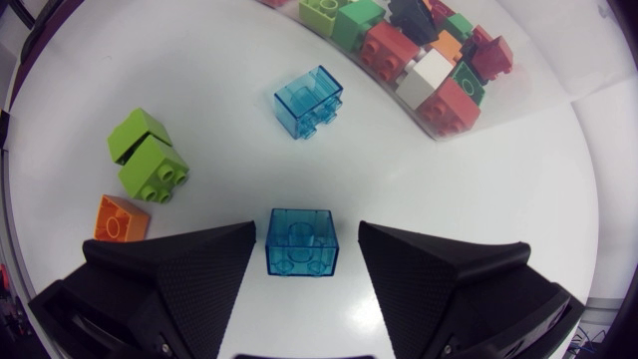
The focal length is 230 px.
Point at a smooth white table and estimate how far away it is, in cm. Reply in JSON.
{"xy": [498, 198], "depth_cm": 14.0}
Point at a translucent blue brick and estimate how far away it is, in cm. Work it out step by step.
Position in the image: (302, 238)
Edges: (265, 242), (337, 243)
Span in pixels = sqrt((337 - 265)**2 + (243 - 242)**2) = 72 px
Physical span ~ 3.3 cm
Distance = focal length * physical span / span in pixels = 230 * 3.3 / 72 = 10.5 cm
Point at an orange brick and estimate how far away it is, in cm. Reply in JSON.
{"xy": [121, 219], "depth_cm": 10.0}
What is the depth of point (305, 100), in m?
0.111
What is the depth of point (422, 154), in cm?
14.2
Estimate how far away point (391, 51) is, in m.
0.113
